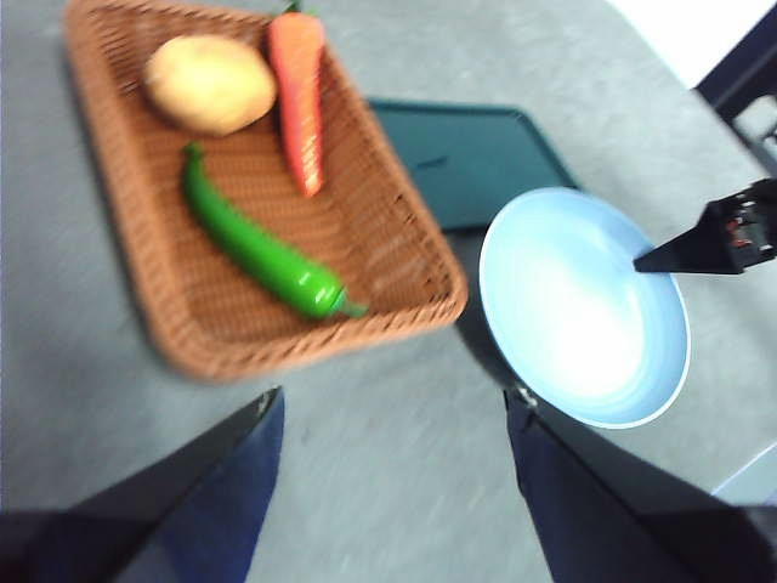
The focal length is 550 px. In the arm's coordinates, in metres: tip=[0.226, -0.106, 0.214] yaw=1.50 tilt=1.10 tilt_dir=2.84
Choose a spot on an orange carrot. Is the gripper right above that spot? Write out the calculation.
Orange carrot: pixel (295, 30)
Going straight down, the gripper lands: below the picture
Offset right in the picture: about -0.036 m
Offset up in the picture: about 0.364 m
Picture right, in the arm's axes = (cos(yaw), sin(yaw)) = (cos(1.50), sin(1.50)) = (0.071, 0.997)
Picture up, in the arm's axes = (-sin(yaw), cos(yaw)) = (-0.997, 0.071)
Move = offset right * picture right + offset up * picture up = -0.036 * (0.071, 0.997) + 0.364 * (-0.997, 0.071) = (-0.365, -0.010) m
Target = tip + move = (0.226, -0.106) + (-0.365, -0.010) = (-0.139, -0.116) m
Distance to move = sqrt((-0.365)^2 + (-0.010)^2) = 0.365 m
Lined up (within 0.02 m)? 0.365 >= 0.02, so no
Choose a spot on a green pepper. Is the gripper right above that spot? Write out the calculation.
Green pepper: pixel (295, 278)
Going straight down, the gripper lands: below the picture
Offset right in the picture: about -0.002 m
Offset up in the picture: about 0.162 m
Picture right, in the arm's axes = (cos(yaw), sin(yaw)) = (cos(1.50), sin(1.50)) = (0.071, 0.997)
Picture up, in the arm's axes = (-sin(yaw), cos(yaw)) = (-0.997, 0.071)
Move = offset right * picture right + offset up * picture up = -0.002 * (0.071, 0.997) + 0.162 * (-0.997, 0.071) = (-0.162, 0.010) m
Target = tip + move = (0.226, -0.106) + (-0.162, 0.010) = (0.064, -0.096) m
Distance to move = sqrt((-0.162)^2 + 0.010^2) = 0.162 m
Lined up (within 0.02 m)? 0.162 >= 0.02, so no
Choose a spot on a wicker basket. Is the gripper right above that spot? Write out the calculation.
Wicker basket: pixel (216, 324)
Going straight down, the gripper lands: below the picture
Offset right in the picture: about -0.039 m
Offset up in the picture: about 0.142 m
Picture right, in the arm's axes = (cos(yaw), sin(yaw)) = (cos(1.50), sin(1.50)) = (0.071, 0.997)
Picture up, in the arm's axes = (-sin(yaw), cos(yaw)) = (-0.997, 0.071)
Move = offset right * picture right + offset up * picture up = -0.039 * (0.071, 0.997) + 0.142 * (-0.997, 0.071) = (-0.144, -0.029) m
Target = tip + move = (0.226, -0.106) + (-0.144, -0.029) = (0.082, -0.135) m
Distance to move = sqrt((-0.144)^2 + (-0.029)^2) = 0.147 m
Lined up (within 0.02 m)? 0.147 >= 0.02, so no
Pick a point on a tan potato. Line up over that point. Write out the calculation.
Tan potato: pixel (209, 81)
Going straight down, the gripper lands: below the picture
Offset right in the picture: about -0.082 m
Offset up in the picture: about 0.287 m
Picture right, in the arm's axes = (cos(yaw), sin(yaw)) = (cos(1.50), sin(1.50)) = (0.071, 0.997)
Picture up, in the arm's axes = (-sin(yaw), cos(yaw)) = (-0.997, 0.071)
Move = offset right * picture right + offset up * picture up = -0.082 * (0.071, 0.997) + 0.287 * (-0.997, 0.071) = (-0.292, -0.061) m
Target = tip + move = (0.226, -0.106) + (-0.292, -0.061) = (-0.066, -0.167) m
Distance to move = sqrt((-0.292)^2 + (-0.061)^2) = 0.298 m
Already lined up (within 0.02 m)? 0.298 >= 0.02, so no
